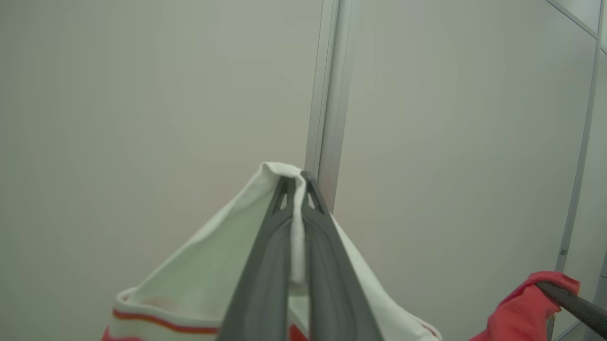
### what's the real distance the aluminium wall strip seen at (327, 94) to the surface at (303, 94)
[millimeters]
41

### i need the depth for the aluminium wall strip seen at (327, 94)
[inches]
15.1

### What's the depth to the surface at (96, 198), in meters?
0.286

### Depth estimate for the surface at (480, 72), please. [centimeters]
49.1

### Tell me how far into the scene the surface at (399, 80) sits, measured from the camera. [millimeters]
433

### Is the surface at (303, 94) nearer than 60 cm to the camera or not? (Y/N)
Y.

